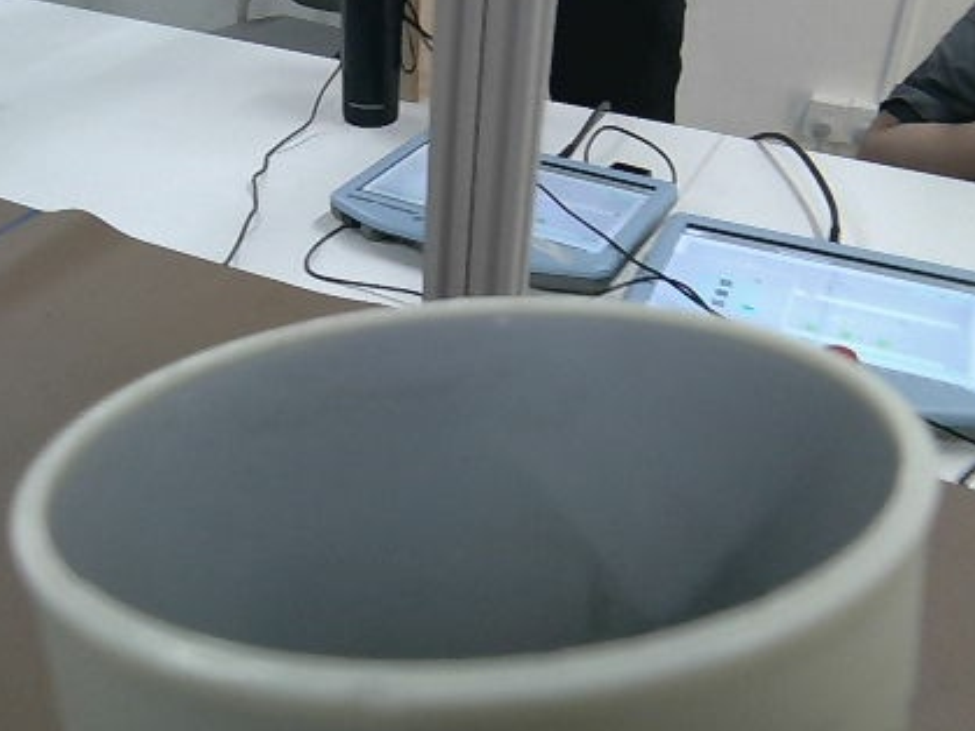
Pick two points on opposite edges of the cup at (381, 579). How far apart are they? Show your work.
True span ≈ 7.7 cm
Opposite edges: (24, 579), (920, 579)
Span in the image = 920 - 24 = 896 px
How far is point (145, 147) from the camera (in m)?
1.238
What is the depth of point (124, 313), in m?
0.748
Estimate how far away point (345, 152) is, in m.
1.231
